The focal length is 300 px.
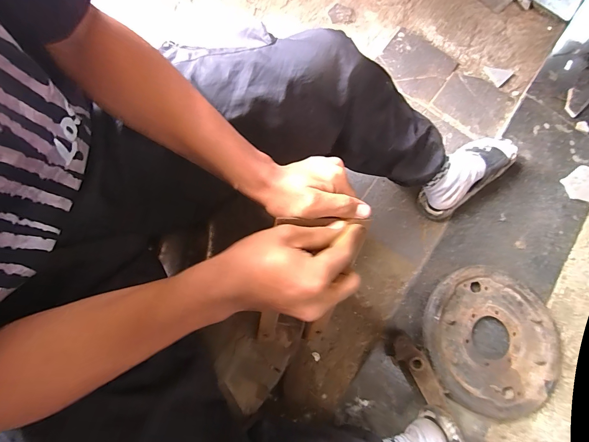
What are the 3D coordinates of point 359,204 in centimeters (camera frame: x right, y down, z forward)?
(6.7, -1.7, 31.1)

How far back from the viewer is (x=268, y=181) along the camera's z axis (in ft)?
1.058

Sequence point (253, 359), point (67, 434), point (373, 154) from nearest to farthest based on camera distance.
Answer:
1. point (67, 434)
2. point (253, 359)
3. point (373, 154)

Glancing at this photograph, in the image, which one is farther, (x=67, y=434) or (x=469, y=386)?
(x=469, y=386)

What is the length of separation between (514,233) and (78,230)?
0.840m

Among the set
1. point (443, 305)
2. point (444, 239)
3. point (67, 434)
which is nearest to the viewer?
point (67, 434)

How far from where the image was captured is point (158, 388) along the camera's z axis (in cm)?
34.5

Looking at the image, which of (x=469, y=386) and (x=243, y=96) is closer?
(x=243, y=96)

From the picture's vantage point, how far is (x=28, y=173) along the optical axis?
0.837ft

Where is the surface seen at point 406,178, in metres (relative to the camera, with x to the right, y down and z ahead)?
(0.219, -0.084, 0.594)

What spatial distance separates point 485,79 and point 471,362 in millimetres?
718

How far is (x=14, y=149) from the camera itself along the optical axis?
0.233m

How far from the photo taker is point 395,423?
599 mm

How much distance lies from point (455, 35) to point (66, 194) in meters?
1.011

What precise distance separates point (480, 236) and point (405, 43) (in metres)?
0.556

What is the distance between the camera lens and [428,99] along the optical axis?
808 millimetres

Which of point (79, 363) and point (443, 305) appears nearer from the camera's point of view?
point (79, 363)

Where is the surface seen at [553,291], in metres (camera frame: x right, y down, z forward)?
(0.589, 0.159, 0.690)

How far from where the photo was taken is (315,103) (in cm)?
40.8

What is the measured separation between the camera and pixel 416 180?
0.610 metres

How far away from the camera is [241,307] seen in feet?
0.924

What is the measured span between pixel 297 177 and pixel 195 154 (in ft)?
0.368
